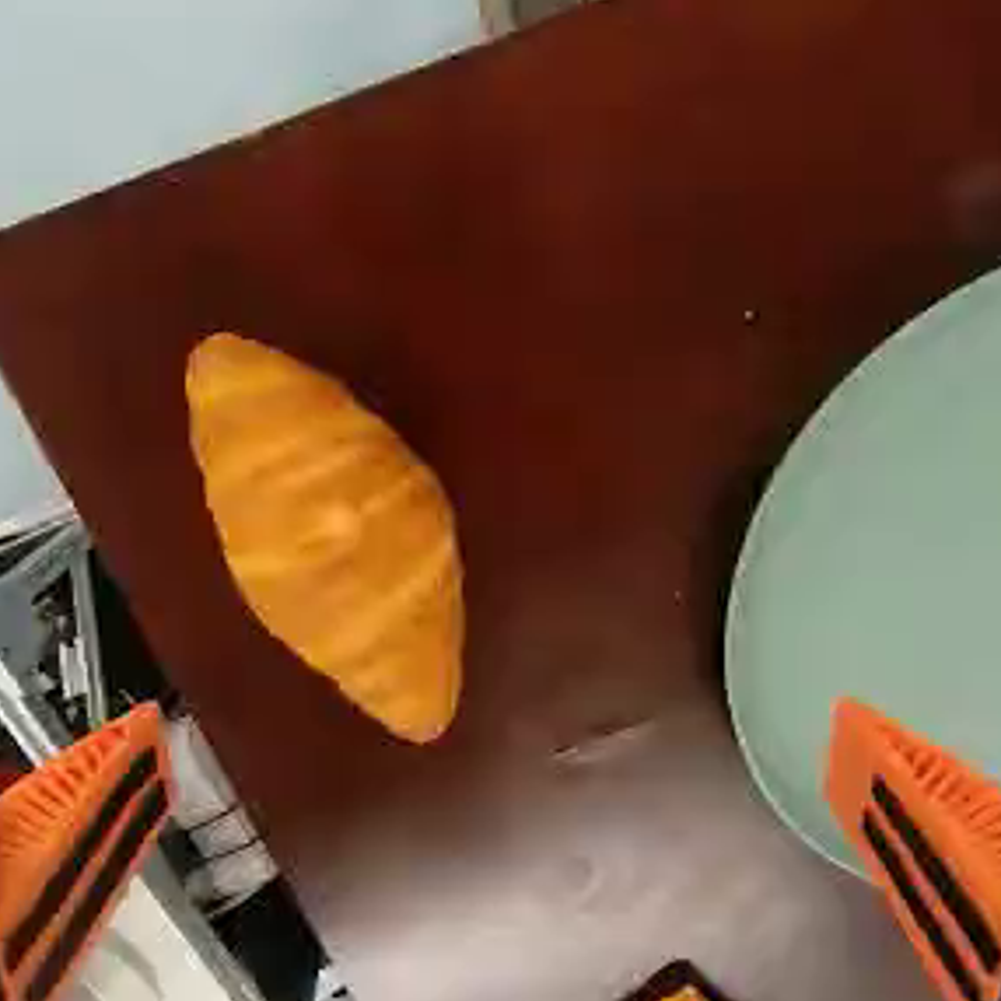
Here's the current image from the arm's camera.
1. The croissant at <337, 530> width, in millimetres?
67 mm
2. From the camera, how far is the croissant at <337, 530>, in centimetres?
24.2 cm
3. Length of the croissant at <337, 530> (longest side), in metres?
0.121 m
